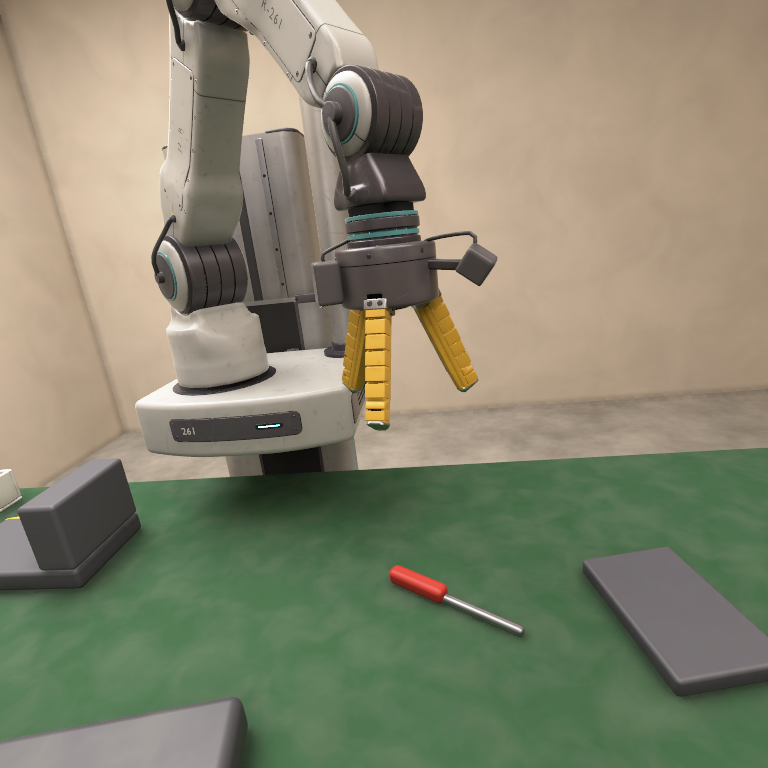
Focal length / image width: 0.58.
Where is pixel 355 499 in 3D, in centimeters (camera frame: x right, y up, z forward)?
(-4.4, -17.7, 70.2)

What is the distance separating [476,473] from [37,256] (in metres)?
2.991

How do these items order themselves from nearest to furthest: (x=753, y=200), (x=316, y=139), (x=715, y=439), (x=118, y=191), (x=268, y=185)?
(x=316, y=139) < (x=268, y=185) < (x=715, y=439) < (x=753, y=200) < (x=118, y=191)

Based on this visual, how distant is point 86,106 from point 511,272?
261.4 cm

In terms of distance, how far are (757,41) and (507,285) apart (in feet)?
5.324

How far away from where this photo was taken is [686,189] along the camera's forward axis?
97.44 inches

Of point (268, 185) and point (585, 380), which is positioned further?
point (585, 380)

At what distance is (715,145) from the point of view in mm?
2402

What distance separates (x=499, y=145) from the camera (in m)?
2.492

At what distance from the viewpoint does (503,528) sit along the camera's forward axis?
1.953ft

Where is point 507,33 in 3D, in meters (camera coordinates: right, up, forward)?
(0.628, 1.782, 2.335)

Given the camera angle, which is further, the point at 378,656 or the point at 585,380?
the point at 585,380

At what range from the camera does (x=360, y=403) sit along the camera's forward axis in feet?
2.255

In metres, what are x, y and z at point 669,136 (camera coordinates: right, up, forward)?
(1.496, 1.297, 2.408)

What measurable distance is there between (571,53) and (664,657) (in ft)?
9.271

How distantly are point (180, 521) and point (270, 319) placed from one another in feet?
1.229

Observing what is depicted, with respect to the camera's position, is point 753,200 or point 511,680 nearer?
point 511,680

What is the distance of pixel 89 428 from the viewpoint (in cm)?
292.8

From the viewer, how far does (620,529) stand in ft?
1.864

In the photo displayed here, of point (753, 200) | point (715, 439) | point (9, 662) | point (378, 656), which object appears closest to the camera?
point (378, 656)

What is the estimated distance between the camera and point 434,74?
2.419 meters

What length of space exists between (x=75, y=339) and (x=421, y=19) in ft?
8.849

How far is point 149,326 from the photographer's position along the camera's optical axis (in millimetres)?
2991
